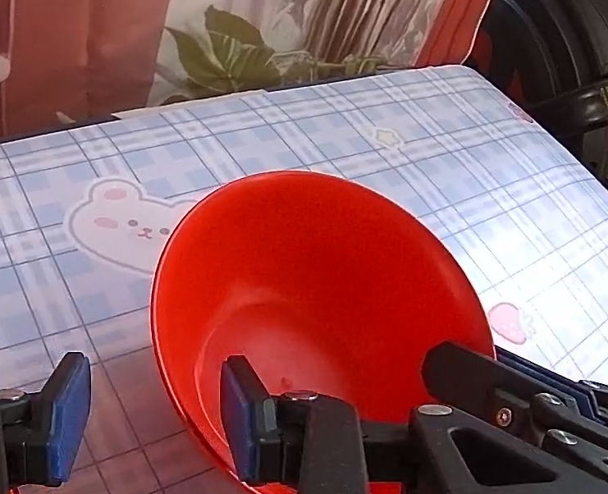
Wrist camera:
Point <285, 41> is further than point <91, 91> by how much?
=> 7.4 centimetres
Point <208, 171> is further than point <71, 259> by how much?
=> 5.9 centimetres
Point <118, 308> is further than point <357, 487> by how much?
=> 14.7 centimetres
From where this photo was taken, how far away is point <76, 48>?
=> 38.6 centimetres
How much is the distance from point <91, 91> to point <76, 48>?
=> 4.2 centimetres
